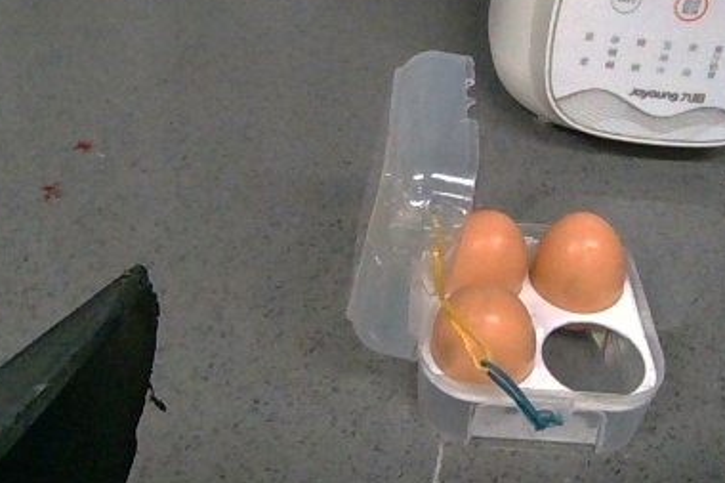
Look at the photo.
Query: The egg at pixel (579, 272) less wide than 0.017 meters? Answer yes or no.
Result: No.
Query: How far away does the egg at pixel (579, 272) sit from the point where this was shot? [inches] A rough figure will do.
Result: It's roughly 13 inches from the lens.
